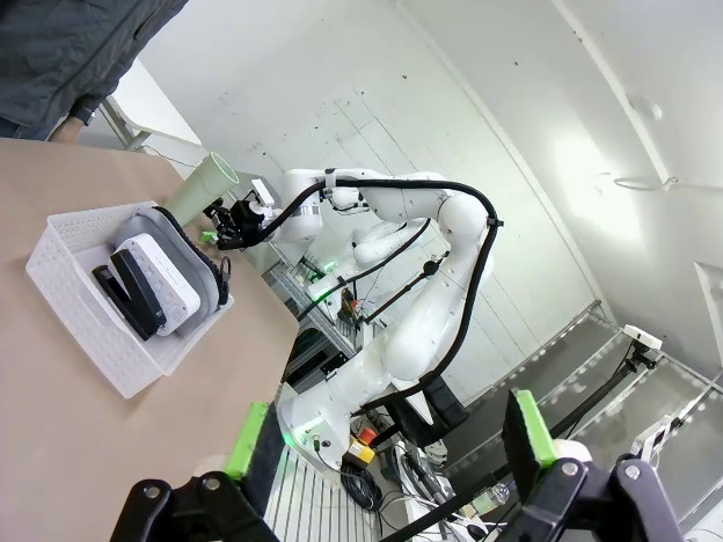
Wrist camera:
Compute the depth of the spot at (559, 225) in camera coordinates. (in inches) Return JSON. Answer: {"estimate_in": 140.0}
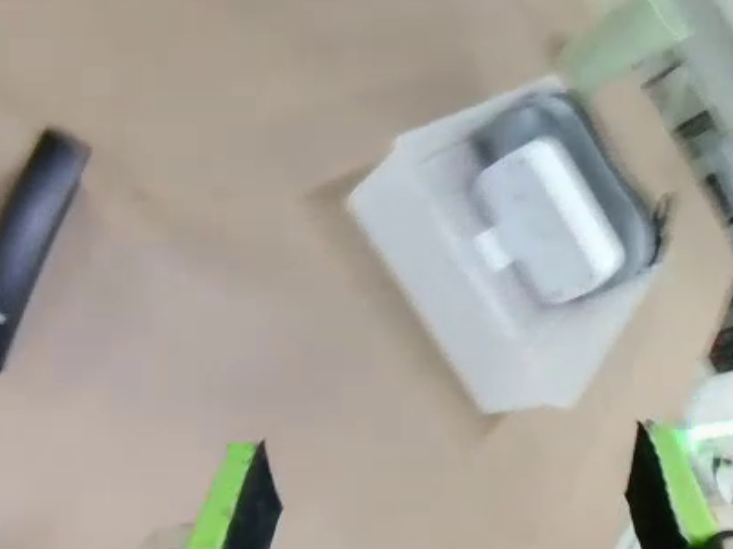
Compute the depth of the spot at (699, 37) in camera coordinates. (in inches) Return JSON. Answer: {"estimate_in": 76.2}
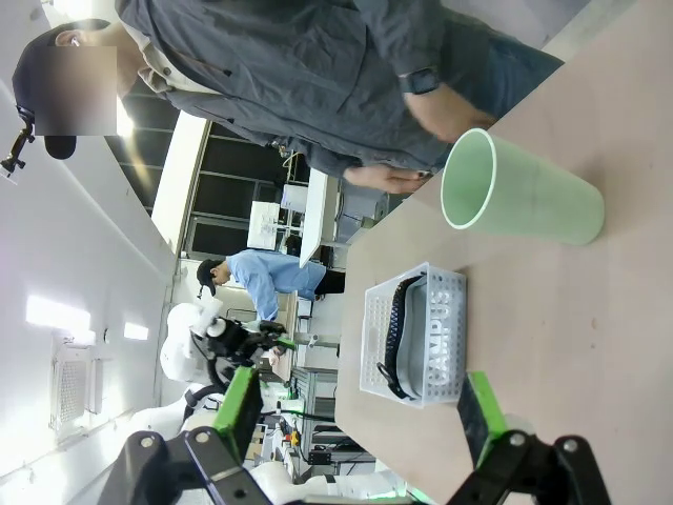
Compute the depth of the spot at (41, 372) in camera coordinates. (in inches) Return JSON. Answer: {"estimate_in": 114.0}
